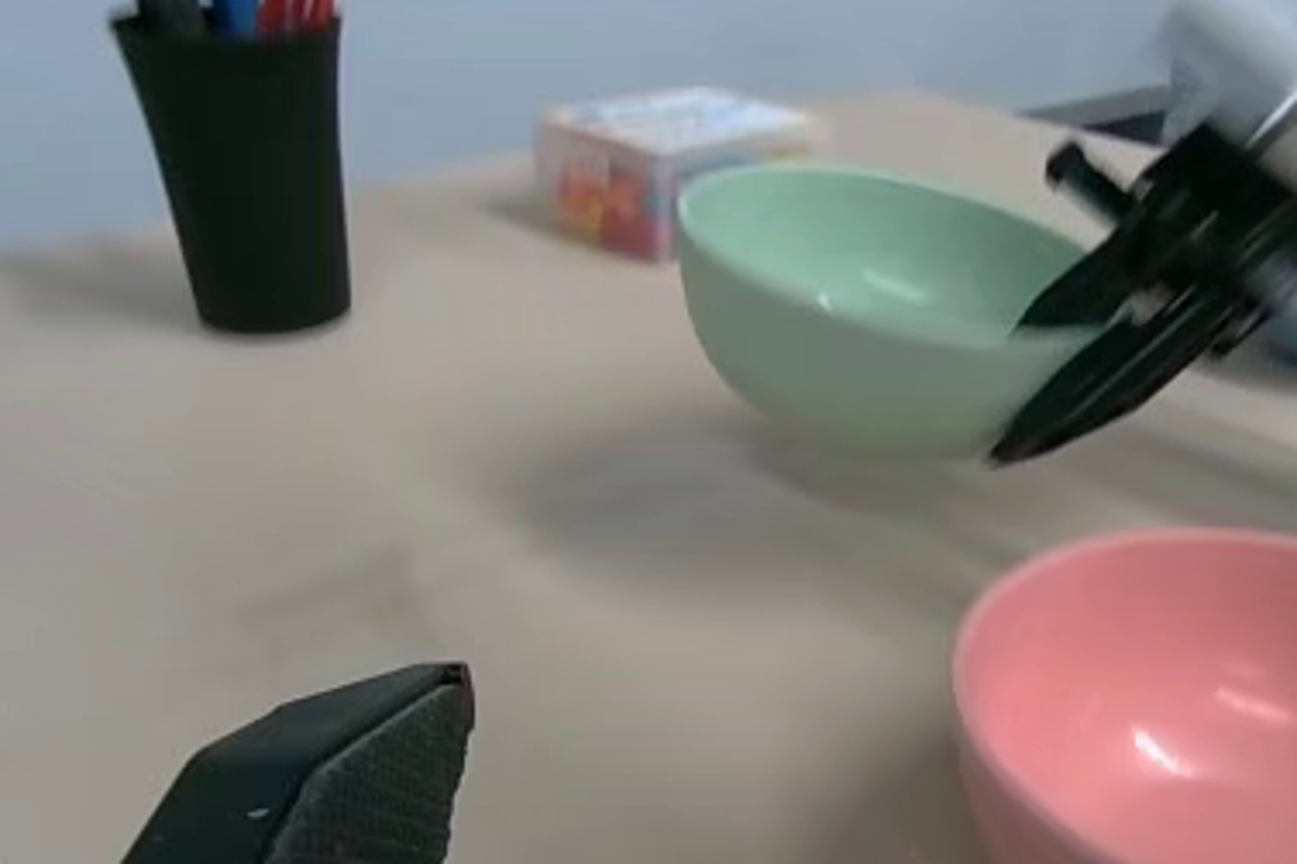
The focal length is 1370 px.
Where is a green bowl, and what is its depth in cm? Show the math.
Pixel: (892, 356)
Edges: (683, 266), (1060, 360)
Size in pixels = sqrt((1060 - 683)**2 + (360 - 266)**2) = 389 px
Real size ~ 10.9 cm
Distance from the camera = focal length * real size / size in pixels = 1370 * 10.9 / 389 = 38.4 cm
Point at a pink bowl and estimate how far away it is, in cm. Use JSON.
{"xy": [1185, 769], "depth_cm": 32.5}
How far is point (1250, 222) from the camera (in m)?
0.34
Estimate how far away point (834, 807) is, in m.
0.32
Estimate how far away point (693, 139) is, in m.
0.66
